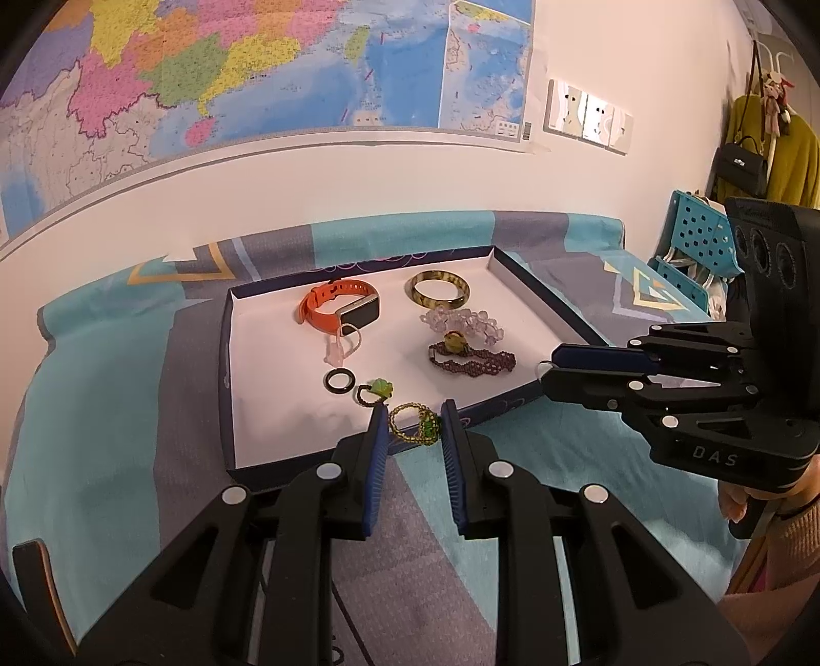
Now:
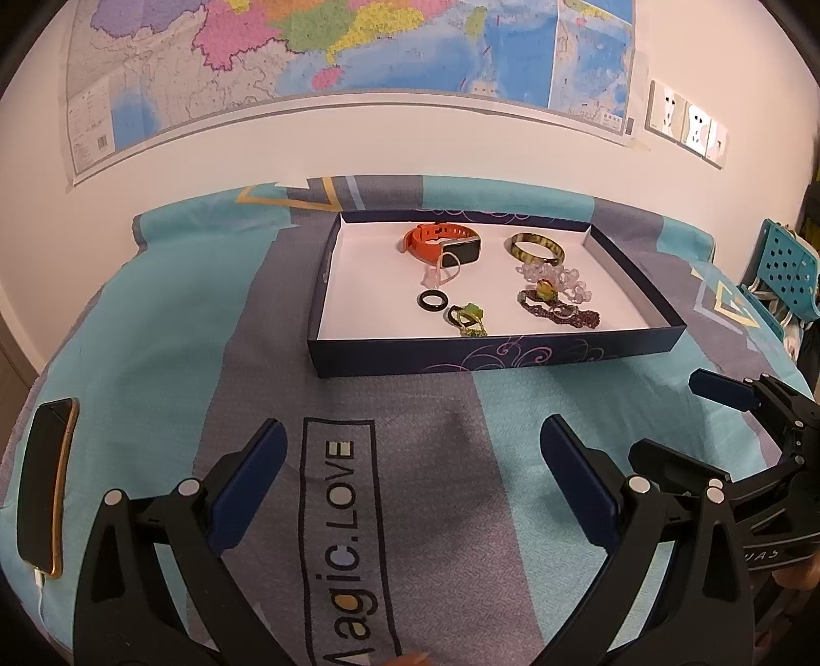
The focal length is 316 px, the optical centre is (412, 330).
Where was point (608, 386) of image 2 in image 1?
[534, 431]
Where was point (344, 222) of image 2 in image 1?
[235, 298]
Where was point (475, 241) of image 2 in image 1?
[374, 300]
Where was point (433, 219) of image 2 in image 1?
[327, 277]
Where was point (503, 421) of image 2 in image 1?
[434, 499]
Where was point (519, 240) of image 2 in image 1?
[419, 280]
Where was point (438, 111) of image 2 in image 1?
[320, 151]
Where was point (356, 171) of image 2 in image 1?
[242, 232]
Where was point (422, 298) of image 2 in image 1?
[327, 381]
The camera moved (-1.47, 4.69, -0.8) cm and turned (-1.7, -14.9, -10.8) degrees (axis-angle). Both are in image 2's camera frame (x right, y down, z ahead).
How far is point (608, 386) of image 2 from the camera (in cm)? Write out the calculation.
In image 1: (534, 431)
Lens distortion: too large to triangulate
Depth by eye ~ 18.9 cm
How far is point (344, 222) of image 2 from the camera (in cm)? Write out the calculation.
In image 1: (235, 298)
Lens distortion: too large to triangulate
Depth by eye ~ 30.5 cm
